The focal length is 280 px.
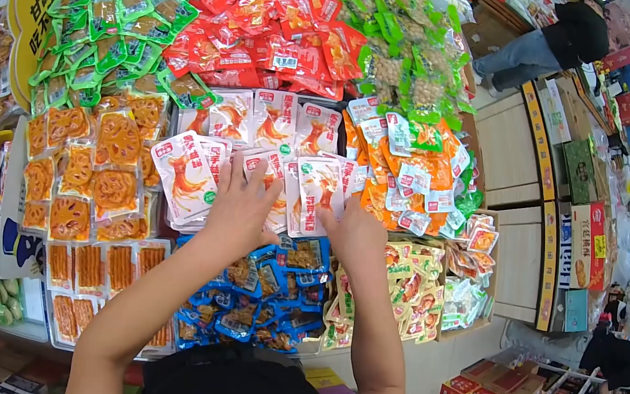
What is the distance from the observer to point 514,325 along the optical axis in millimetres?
1924

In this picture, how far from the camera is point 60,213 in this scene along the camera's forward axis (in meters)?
0.310

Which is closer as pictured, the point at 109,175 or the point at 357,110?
the point at 109,175

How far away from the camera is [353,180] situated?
491mm

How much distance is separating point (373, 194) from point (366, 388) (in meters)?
0.320

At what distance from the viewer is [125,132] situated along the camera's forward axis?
14.04 inches

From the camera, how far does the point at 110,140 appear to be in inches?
13.62

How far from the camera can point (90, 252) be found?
0.404 metres

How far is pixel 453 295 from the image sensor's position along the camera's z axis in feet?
2.189

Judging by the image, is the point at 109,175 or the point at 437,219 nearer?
the point at 109,175

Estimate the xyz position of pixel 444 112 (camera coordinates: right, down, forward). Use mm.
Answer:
(277, -181, 537)

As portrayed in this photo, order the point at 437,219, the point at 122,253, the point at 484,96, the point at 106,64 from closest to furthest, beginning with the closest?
1. the point at 106,64
2. the point at 122,253
3. the point at 437,219
4. the point at 484,96

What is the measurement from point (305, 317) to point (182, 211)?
0.366 meters

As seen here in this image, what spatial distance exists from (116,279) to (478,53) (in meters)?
3.521

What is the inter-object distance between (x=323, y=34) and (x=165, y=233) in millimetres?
440

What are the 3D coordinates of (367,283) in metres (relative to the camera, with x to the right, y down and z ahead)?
(0.070, 0.110, 0.352)

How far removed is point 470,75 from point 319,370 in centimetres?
150.1

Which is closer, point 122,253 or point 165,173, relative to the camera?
point 165,173

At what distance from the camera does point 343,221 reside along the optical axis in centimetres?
39.9

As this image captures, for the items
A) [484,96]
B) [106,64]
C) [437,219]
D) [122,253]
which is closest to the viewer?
[106,64]

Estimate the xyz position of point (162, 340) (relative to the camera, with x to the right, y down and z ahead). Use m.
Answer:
(-0.304, 0.289, 0.458)

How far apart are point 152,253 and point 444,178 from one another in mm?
575

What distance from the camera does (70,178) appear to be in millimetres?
322
